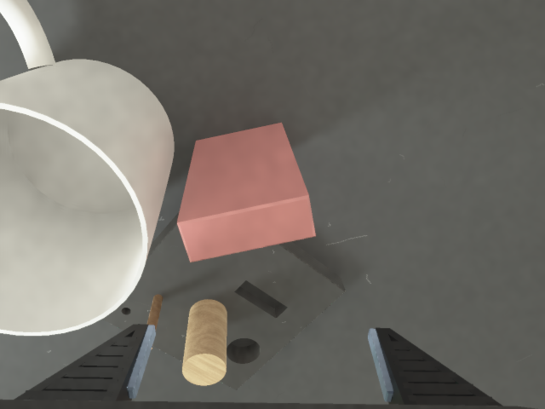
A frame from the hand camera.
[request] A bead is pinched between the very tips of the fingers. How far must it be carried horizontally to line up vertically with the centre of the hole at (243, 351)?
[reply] 3.3 in
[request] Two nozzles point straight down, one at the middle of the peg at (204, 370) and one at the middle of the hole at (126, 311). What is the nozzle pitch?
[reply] 1.7 in
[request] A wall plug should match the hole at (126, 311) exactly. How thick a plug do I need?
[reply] 0.2 in
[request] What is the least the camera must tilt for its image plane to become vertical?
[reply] 63°
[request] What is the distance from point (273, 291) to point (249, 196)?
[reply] 4.1 in
